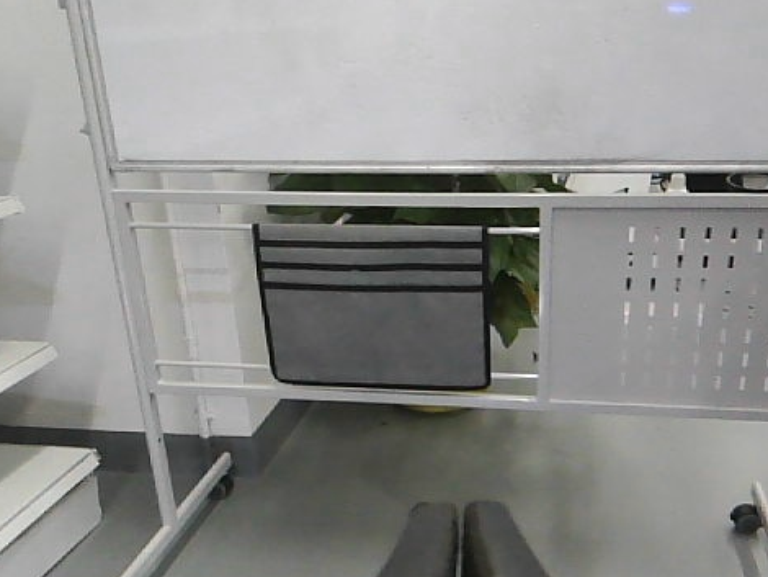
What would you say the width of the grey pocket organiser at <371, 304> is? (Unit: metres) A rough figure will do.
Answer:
0.39 metres.
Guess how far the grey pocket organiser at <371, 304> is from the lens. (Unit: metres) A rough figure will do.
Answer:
1.38 metres.
